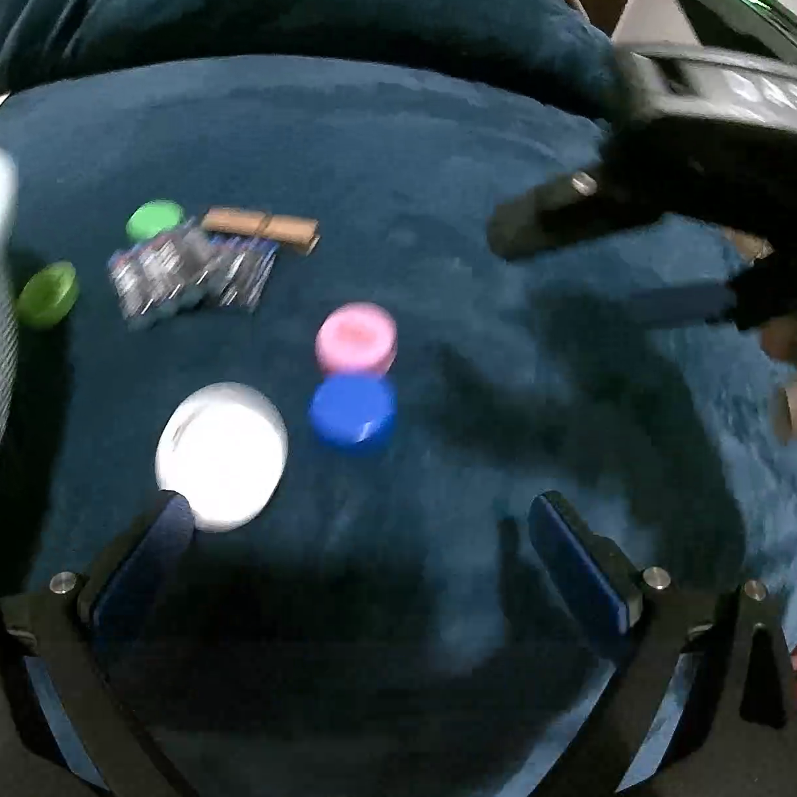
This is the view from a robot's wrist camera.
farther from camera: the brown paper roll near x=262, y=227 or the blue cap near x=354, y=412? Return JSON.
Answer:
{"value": "brown paper roll"}
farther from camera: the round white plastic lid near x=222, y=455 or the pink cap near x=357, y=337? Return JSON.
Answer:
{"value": "pink cap"}
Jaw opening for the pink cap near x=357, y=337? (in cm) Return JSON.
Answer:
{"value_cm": 3.1}
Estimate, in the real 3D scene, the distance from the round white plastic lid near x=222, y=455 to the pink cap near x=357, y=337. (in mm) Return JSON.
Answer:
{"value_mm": 66}
